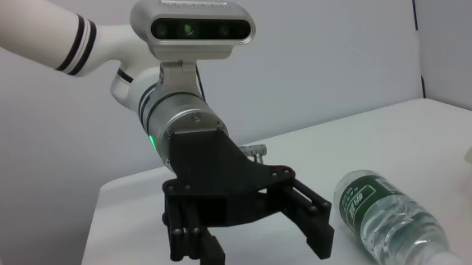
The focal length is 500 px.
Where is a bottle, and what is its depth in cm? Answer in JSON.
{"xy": [402, 235], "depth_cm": 38.7}
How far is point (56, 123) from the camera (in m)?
0.782
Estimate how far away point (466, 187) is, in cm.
54.4
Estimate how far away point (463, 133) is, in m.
0.705
